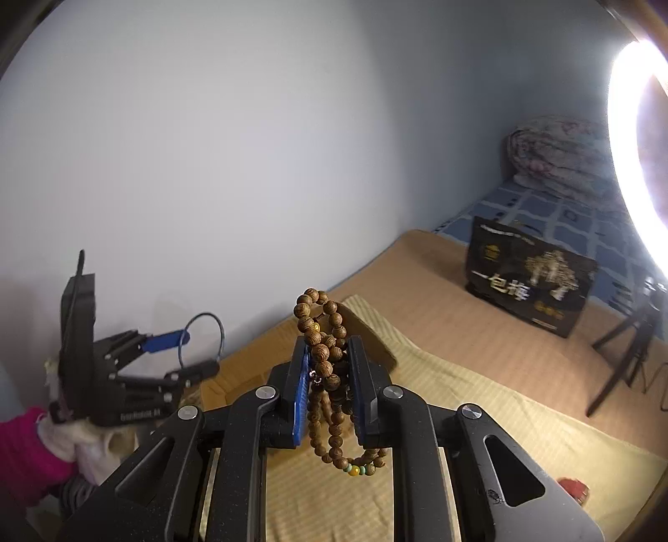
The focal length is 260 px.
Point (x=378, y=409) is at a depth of 73 mm.
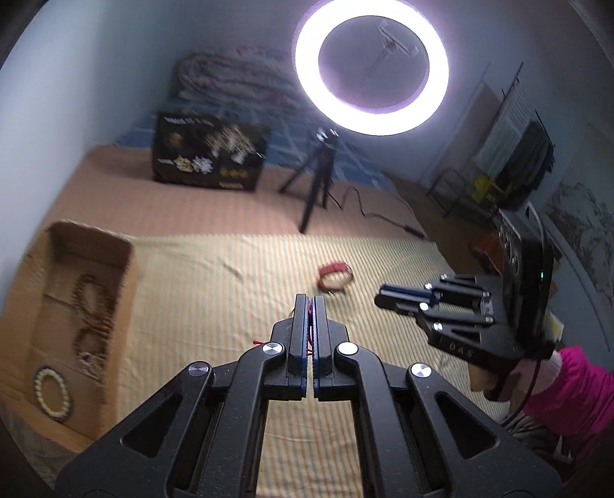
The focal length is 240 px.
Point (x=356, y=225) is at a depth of 555 mm.
